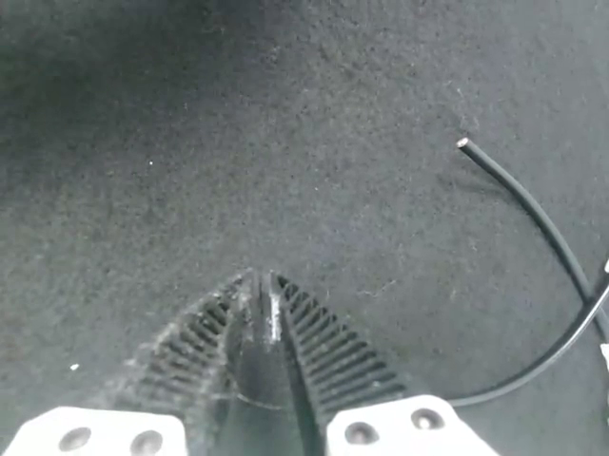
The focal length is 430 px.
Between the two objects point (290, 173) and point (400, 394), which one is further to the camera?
point (290, 173)

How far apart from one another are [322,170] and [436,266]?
63 millimetres

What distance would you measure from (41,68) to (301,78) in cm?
9.0

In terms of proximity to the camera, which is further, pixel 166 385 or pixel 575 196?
pixel 575 196

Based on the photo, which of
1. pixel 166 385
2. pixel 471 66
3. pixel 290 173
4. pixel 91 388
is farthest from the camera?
pixel 471 66

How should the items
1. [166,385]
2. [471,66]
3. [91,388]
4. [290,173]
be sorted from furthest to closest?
[471,66] → [290,173] → [91,388] → [166,385]

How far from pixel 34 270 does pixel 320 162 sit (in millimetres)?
103

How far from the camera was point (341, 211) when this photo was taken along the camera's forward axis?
6.65 inches

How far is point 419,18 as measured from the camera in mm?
193

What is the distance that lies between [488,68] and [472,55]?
10 mm

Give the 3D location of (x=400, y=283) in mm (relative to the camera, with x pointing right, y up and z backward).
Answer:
(41, -25, -174)

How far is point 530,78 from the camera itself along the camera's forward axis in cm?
21.1

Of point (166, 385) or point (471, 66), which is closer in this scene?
point (166, 385)

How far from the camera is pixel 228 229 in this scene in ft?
0.504

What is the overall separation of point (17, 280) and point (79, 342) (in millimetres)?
26

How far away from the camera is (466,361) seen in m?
0.180

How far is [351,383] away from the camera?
9.0 cm

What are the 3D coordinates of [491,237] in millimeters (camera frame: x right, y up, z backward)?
(85, -7, -191)

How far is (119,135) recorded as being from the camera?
145 millimetres

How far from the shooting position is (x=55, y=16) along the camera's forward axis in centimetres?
14.3

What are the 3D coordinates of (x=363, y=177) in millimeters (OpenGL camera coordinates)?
(26, 18, -174)

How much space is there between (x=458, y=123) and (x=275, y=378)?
0.134 metres

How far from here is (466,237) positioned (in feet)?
0.614
